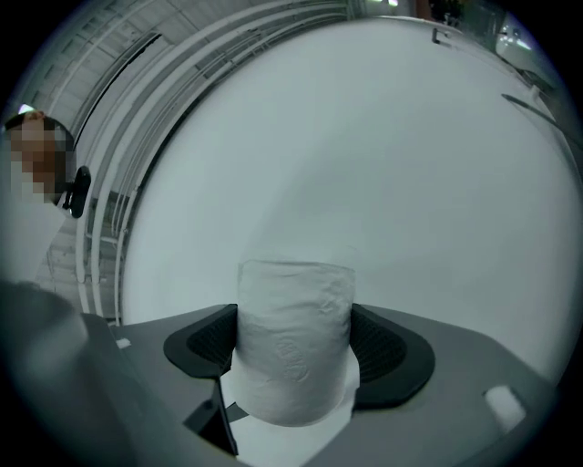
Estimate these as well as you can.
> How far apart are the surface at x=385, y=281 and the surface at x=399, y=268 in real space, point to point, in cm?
Approx. 2.1 centimetres.
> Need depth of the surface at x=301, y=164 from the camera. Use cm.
Approx. 17.7 centimetres.
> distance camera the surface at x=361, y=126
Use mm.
Approx. 164 millimetres.
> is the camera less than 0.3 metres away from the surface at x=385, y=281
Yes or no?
Yes.
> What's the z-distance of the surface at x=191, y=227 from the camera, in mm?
Approx. 216 millimetres.
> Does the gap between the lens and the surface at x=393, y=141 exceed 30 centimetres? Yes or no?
No.
